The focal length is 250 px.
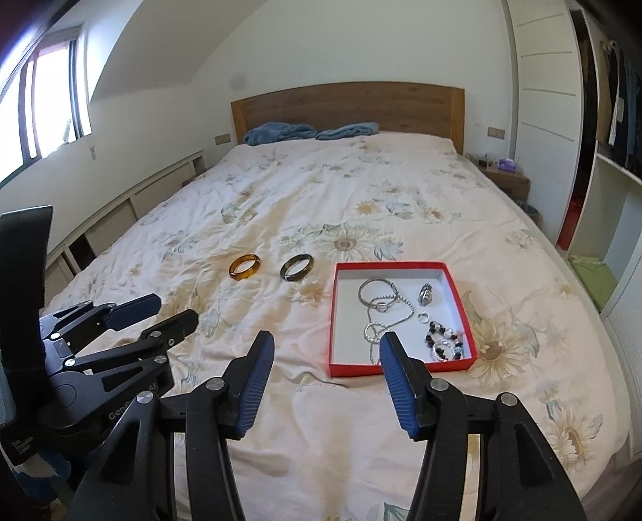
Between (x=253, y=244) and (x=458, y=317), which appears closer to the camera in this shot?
(x=458, y=317)

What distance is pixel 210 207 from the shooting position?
0.874m

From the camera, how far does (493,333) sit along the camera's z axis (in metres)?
0.332

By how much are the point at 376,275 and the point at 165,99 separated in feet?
7.372

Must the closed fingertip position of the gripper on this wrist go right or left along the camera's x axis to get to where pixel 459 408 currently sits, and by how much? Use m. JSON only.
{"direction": "right", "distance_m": 0.041}

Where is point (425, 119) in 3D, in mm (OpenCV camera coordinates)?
(736, -1156, 1492)

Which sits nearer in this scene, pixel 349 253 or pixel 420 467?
pixel 420 467

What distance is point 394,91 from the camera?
4.641ft

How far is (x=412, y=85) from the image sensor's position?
53.33 inches

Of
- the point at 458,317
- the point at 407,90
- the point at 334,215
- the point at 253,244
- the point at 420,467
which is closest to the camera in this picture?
the point at 420,467

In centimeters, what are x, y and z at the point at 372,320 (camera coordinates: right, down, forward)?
(7.3, 7.6, 39.3)

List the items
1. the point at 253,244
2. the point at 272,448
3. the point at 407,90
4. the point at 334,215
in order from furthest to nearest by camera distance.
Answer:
1. the point at 407,90
2. the point at 334,215
3. the point at 253,244
4. the point at 272,448

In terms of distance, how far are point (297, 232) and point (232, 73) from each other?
1.973 m

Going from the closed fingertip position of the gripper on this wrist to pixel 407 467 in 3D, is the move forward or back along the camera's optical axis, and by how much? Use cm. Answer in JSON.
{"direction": "forward", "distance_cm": 6.6}

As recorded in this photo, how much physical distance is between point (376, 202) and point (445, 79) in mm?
1545

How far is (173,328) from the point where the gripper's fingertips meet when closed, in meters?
0.104

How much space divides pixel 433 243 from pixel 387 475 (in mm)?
474

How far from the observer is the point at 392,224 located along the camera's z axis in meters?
0.614

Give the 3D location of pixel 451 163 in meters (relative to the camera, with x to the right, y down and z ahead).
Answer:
(0.671, -0.596, 1.122)

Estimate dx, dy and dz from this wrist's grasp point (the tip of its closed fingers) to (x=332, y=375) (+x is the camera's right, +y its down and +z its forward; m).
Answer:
(0.006, 0.100, 0.184)

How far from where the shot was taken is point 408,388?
77 mm

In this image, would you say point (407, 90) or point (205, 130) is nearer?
point (407, 90)

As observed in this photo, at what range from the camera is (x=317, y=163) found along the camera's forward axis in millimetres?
1130

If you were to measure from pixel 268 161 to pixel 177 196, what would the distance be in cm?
57.4

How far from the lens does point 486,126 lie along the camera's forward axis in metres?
1.431

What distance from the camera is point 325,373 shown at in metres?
0.324

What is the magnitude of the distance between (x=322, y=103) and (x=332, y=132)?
0.391m
